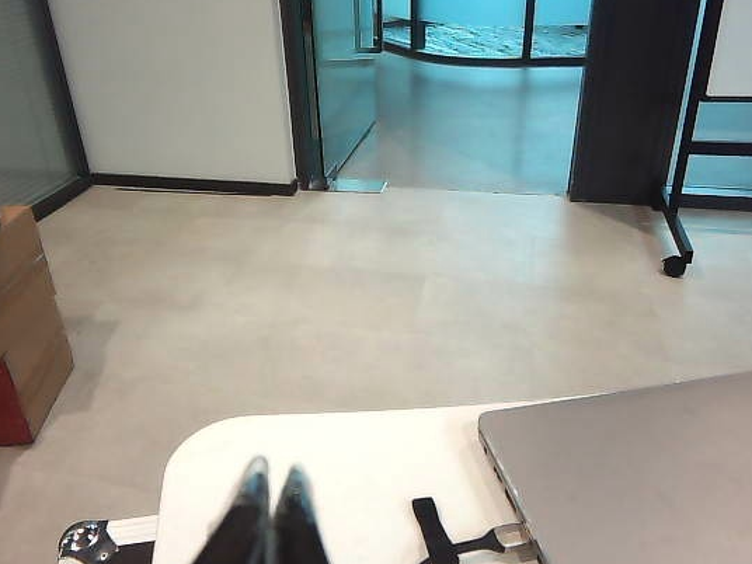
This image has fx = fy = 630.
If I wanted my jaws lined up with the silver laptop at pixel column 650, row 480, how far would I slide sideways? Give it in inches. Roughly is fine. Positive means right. 7
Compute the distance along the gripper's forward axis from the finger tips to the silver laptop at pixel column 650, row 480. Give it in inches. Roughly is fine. 7
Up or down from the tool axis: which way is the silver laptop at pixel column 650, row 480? down
